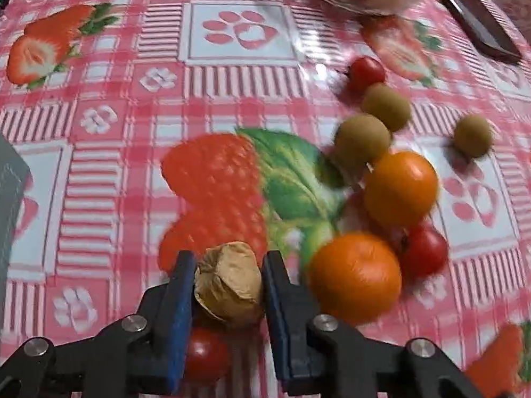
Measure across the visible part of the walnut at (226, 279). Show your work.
Actual span ≈ 2.7 cm
Opposite edges: (225, 243), (229, 325)
Span in pixels = √((229 - 225)² + (325 - 243)²) = 82 px
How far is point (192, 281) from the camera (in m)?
0.100
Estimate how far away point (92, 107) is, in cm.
15.9
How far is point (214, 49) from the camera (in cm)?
18.3
